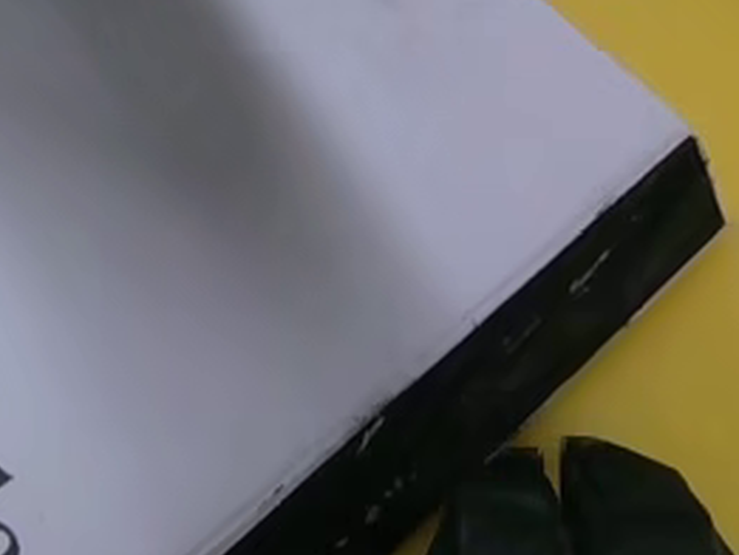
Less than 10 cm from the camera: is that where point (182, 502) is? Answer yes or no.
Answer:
Yes.
